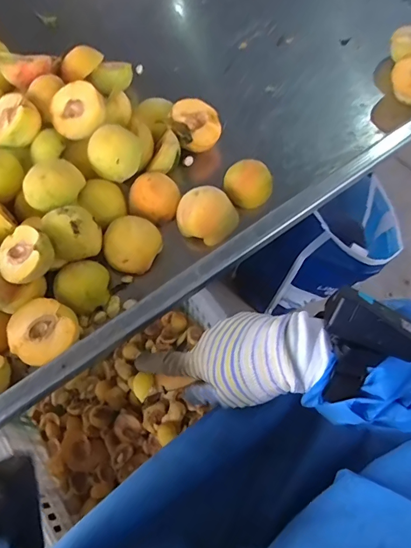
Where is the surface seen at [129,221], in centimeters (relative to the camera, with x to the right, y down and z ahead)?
(-8.3, -5.4, 46.3)

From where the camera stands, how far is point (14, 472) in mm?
279

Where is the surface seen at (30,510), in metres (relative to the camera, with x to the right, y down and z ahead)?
(-0.124, 0.169, 0.282)

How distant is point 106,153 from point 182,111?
0.380 ft

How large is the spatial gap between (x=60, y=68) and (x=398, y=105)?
1.450ft

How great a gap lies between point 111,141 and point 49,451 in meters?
0.463

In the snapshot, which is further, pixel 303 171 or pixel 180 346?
pixel 180 346

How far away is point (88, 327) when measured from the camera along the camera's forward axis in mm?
448

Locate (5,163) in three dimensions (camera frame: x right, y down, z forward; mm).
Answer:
(-220, -119, 478)

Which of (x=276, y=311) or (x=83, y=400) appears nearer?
(x=83, y=400)

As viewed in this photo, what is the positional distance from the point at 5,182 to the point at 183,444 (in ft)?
1.120

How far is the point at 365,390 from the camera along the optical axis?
315 millimetres

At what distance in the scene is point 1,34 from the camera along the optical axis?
2.660 ft

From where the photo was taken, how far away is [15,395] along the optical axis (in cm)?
36.4

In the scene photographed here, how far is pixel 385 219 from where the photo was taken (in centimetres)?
61.7

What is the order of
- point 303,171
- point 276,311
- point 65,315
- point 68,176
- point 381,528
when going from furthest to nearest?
point 276,311
point 303,171
point 68,176
point 65,315
point 381,528

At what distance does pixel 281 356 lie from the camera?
1.070 ft

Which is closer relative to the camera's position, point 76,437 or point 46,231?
point 46,231

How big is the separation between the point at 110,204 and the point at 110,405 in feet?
1.025

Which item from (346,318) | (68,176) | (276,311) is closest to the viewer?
(346,318)

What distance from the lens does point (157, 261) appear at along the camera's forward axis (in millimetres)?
497

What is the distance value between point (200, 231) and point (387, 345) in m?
0.249

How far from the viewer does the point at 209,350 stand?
14.32 inches
